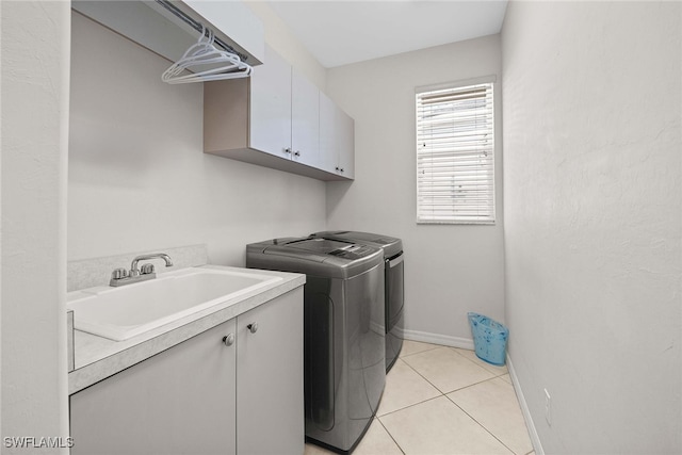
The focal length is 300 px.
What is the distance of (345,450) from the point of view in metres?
1.44

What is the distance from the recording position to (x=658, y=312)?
59 cm

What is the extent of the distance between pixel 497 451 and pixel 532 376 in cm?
40

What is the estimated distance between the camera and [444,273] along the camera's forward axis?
8.79ft

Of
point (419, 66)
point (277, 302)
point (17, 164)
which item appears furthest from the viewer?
point (419, 66)

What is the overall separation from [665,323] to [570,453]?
0.76 meters

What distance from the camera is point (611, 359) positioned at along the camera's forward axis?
0.76 m

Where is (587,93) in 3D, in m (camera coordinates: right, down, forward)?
(0.73, -0.40, 0.88)

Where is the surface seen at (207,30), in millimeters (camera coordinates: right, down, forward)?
(-484, -713, 1078)

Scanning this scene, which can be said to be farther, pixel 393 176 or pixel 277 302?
pixel 393 176

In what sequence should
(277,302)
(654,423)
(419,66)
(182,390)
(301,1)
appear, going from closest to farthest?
(654,423)
(182,390)
(277,302)
(301,1)
(419,66)

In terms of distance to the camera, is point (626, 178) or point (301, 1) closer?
point (626, 178)

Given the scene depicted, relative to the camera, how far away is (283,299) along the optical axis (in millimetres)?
1198

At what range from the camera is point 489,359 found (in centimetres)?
234

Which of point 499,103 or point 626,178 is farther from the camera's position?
point 499,103

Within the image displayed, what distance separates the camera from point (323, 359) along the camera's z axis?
1463 millimetres

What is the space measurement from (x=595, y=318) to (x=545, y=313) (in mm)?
507

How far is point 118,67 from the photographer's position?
48.1 inches

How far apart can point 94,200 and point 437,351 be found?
2.57 m

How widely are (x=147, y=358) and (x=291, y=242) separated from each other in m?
1.27

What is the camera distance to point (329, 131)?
237 centimetres

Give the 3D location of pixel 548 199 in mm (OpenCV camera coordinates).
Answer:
(873, -117, 1256)

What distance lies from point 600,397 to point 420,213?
6.64ft
